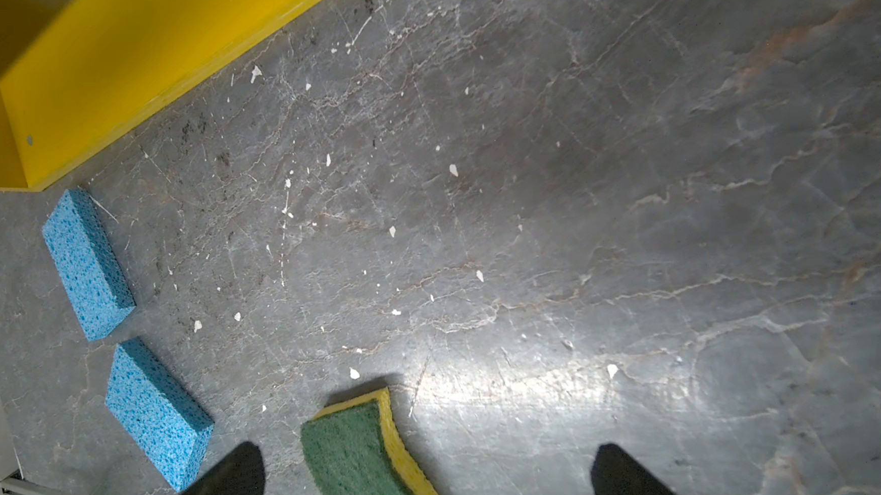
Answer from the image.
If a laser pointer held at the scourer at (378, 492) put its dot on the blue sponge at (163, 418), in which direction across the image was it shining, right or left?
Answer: left
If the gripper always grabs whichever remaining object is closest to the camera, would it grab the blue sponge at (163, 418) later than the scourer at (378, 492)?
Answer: yes
